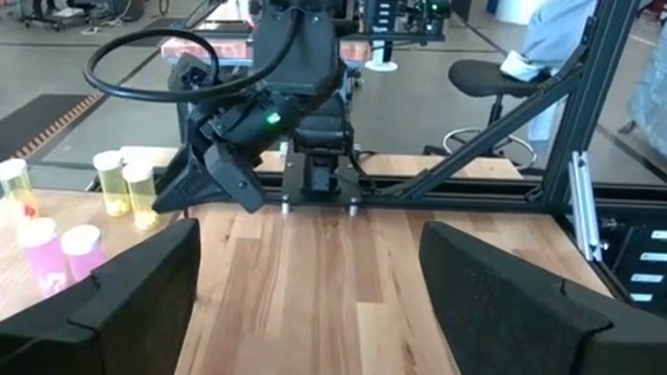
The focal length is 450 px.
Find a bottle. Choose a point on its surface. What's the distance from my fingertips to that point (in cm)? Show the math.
Where the fingertips would meet: at (320, 242), depth: about 11.0 cm
Bottle: at (108, 159), depth: about 42.7 cm
Forward = object depth - fingertip depth = 42.7 - 11.0 = 31.7 cm
Right of the fingertips: about -17.3 cm
Down from the fingertips: about -2.3 cm
Distance = sqrt(forward^2 + right^2 + down^2) = sqrt(31.7^2 + (-17.3)^2 + (-2.3)^2) = 36.2 cm
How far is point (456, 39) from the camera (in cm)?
481.1
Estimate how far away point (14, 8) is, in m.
5.751
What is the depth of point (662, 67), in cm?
276.7
